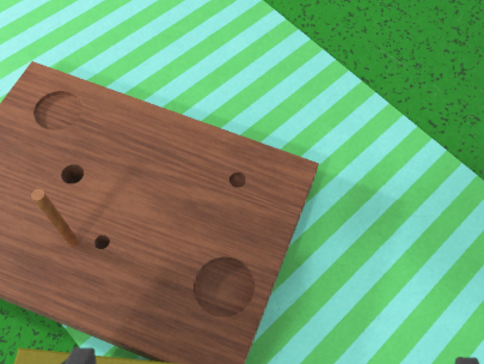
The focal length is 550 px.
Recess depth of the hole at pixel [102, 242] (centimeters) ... 1.1
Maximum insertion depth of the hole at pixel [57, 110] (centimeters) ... 0.4
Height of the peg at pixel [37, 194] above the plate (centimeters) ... 6.7
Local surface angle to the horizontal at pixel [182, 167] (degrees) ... 0
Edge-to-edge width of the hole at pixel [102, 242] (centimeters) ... 0.9
